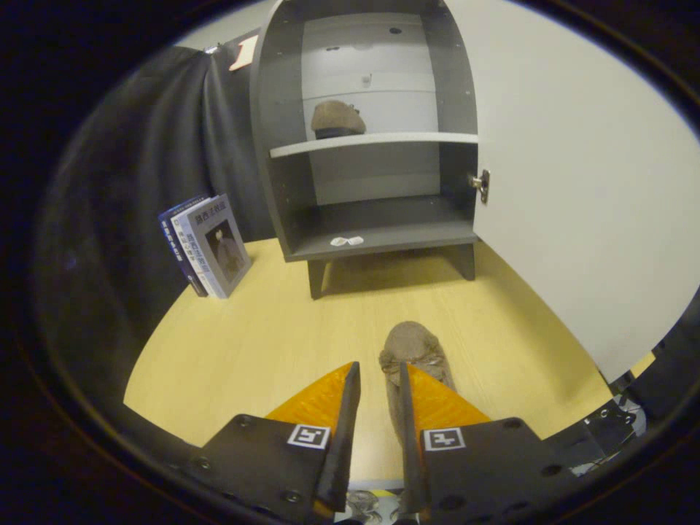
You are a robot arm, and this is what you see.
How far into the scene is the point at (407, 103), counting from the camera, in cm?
46.1 centimetres
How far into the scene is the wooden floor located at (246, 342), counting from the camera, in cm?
42.1 centimetres
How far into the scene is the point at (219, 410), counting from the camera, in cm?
28.4 centimetres
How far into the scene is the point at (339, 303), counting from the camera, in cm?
48.2 centimetres
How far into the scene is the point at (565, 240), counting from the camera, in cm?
17.1 centimetres
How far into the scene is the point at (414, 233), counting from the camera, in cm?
43.1 centimetres
